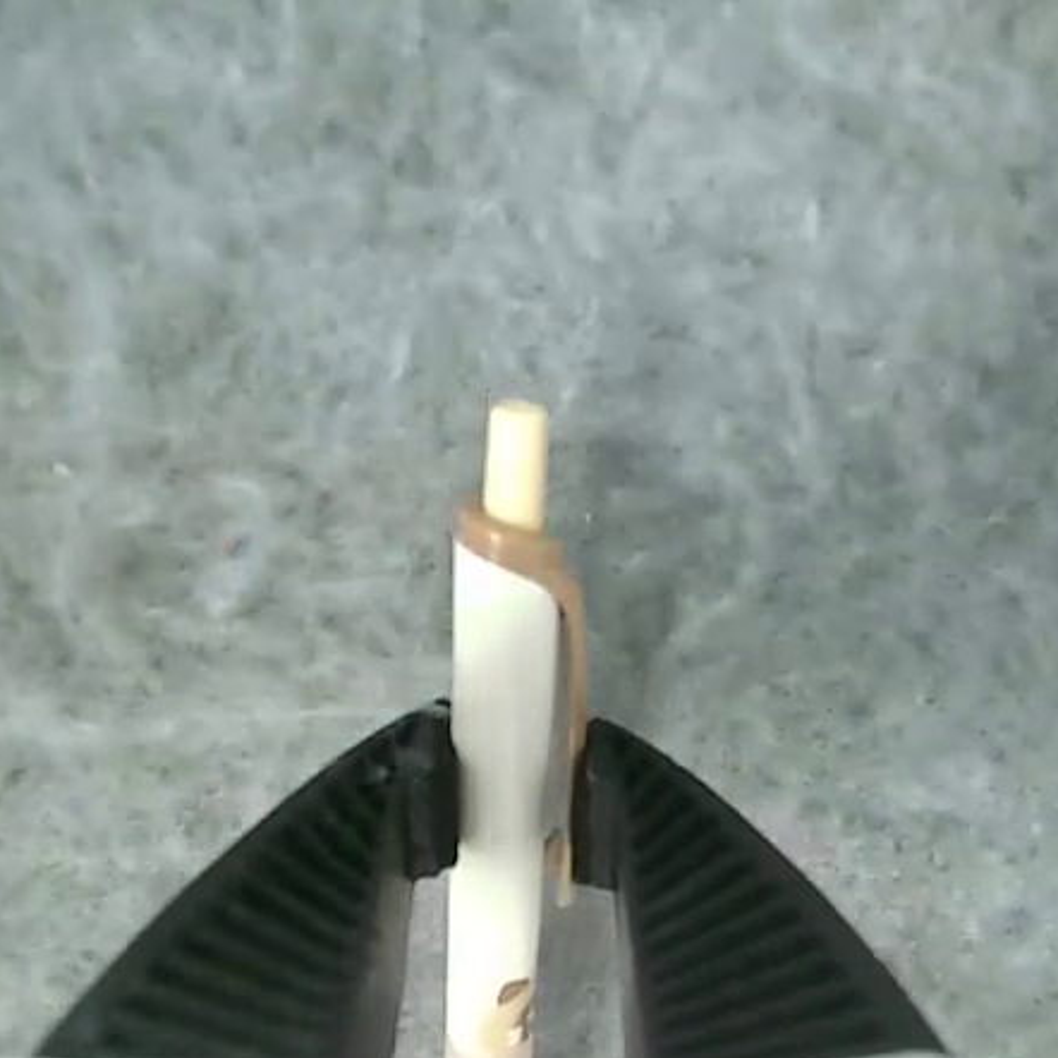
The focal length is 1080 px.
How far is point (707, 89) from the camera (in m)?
0.113
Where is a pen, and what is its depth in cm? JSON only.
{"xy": [511, 719], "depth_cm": 11.9}
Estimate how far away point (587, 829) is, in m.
0.119
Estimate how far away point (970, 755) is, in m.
0.139
